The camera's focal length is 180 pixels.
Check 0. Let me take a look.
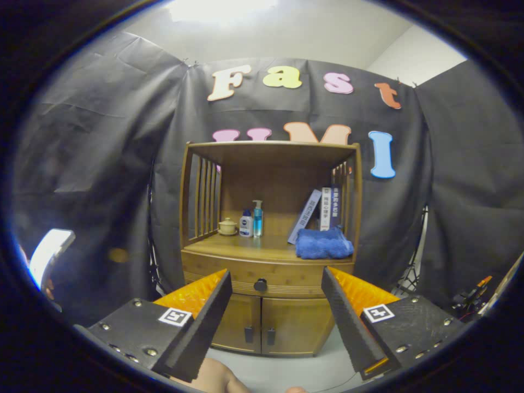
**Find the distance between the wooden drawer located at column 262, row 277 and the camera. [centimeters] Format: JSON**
{"estimate_cm": 47.1}

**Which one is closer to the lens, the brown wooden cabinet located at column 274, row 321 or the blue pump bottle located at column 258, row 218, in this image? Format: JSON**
{"estimate": "brown wooden cabinet"}

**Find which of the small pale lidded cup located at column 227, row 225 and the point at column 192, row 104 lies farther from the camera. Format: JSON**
{"estimate": "point at column 192, row 104"}

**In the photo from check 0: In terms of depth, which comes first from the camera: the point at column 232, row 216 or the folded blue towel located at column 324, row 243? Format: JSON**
{"estimate": "folded blue towel located at column 324, row 243"}

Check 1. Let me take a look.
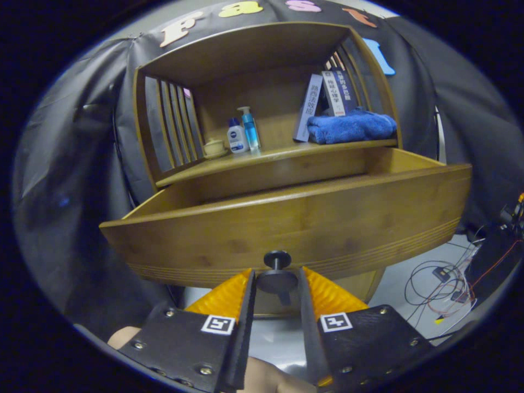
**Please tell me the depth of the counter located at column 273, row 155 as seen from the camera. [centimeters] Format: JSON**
{"estimate_cm": 31.6}

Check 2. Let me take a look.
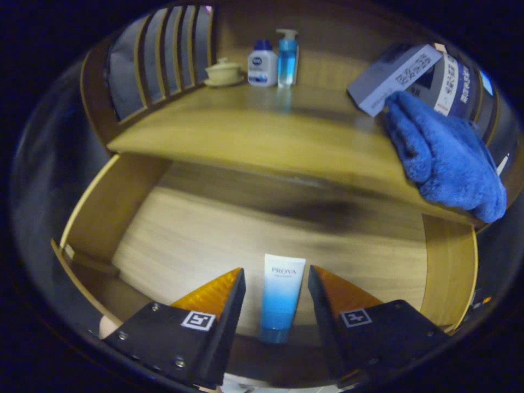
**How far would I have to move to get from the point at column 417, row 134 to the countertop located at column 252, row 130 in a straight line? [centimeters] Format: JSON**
{"estimate_cm": 16.3}

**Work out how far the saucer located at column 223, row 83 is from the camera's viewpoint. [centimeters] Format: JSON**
{"estimate_cm": 29.6}

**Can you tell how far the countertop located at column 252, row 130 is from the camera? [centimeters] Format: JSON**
{"estimate_cm": 17.3}

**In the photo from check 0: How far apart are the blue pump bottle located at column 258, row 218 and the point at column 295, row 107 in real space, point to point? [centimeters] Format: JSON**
{"estimate_cm": 73.7}

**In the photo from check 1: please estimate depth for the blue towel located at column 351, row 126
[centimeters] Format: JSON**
{"estimate_cm": 27.0}

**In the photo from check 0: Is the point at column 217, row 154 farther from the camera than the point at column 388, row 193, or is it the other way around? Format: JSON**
{"estimate": "point at column 388, row 193"}

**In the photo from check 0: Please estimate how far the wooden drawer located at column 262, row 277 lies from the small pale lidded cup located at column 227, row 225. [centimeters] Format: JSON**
{"estimate_cm": 36.3}

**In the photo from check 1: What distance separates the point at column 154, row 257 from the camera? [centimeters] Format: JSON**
{"estimate_cm": 19.6}

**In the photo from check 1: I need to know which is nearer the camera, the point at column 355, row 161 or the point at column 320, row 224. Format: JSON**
{"estimate": "point at column 320, row 224"}

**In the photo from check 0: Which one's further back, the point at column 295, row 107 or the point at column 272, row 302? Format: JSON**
{"estimate": "point at column 295, row 107"}

